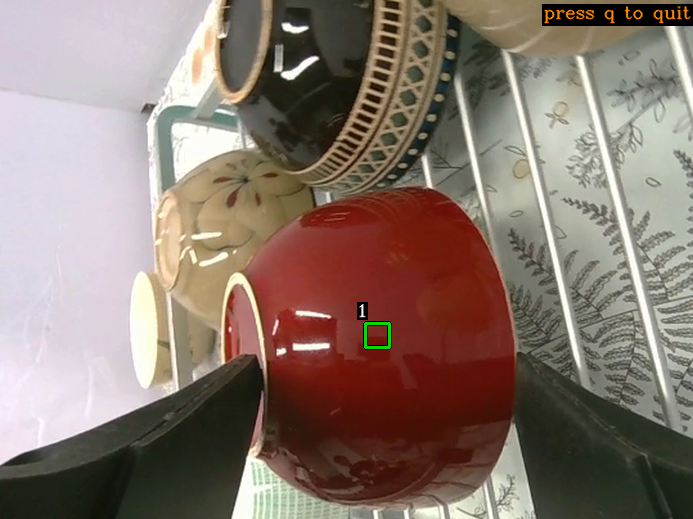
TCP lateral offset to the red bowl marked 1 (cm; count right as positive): -0.2
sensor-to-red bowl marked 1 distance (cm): 13.1
